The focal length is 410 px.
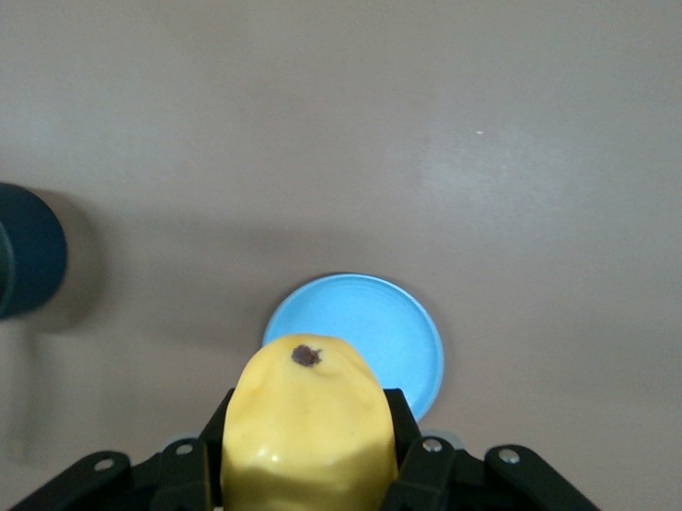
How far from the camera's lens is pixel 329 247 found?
18.11 inches

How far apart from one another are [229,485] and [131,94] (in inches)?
18.38

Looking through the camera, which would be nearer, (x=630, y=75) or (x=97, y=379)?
(x=630, y=75)

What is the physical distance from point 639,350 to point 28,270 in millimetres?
659

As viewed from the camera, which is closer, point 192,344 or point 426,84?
point 426,84

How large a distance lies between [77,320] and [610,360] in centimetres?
62.0

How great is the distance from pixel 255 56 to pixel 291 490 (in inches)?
17.28

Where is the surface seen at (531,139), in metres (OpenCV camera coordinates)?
(0.196, -0.123, 0.428)

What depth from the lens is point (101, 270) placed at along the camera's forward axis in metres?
0.486

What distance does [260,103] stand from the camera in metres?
0.445

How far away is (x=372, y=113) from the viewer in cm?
43.7

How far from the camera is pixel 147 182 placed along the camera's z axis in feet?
1.533

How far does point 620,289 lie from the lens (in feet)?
1.446

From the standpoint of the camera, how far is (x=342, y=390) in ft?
0.407

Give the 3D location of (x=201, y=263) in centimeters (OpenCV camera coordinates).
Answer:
(-16.3, 0.7, 47.5)

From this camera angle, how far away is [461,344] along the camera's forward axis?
0.463 meters

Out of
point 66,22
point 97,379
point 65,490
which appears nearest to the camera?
point 65,490

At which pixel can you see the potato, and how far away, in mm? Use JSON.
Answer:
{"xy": [304, 430], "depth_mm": 113}
